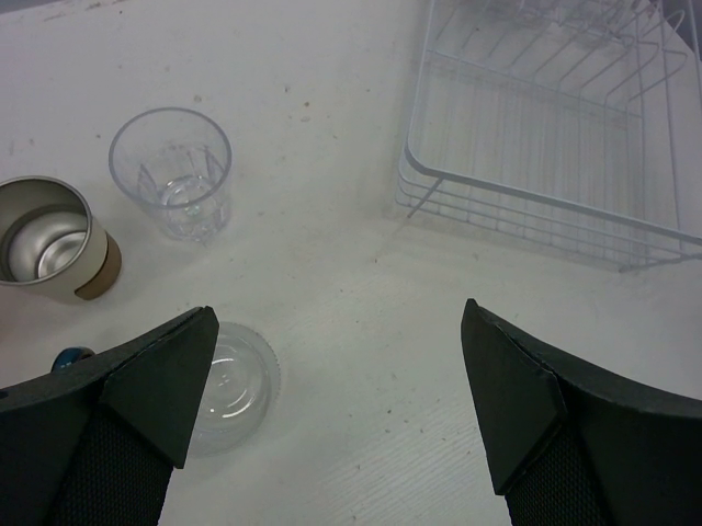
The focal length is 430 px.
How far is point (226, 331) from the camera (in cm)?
36.0
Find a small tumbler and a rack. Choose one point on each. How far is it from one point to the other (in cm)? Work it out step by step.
Small tumbler: at (171, 152), depth ~ 35.1 cm
Rack: at (554, 134), depth ~ 48.8 cm
Gap in the image plane ~ 38.4 cm
Depth gap = 48.8 - 35.1 = 13.7 cm
Distance = sqrt(gap in the image plane**2 + depth gap**2) = sqrt(38.4**2 + 13.7**2) = 40.8 cm
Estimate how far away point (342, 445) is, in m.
0.35
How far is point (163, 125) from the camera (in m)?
0.32
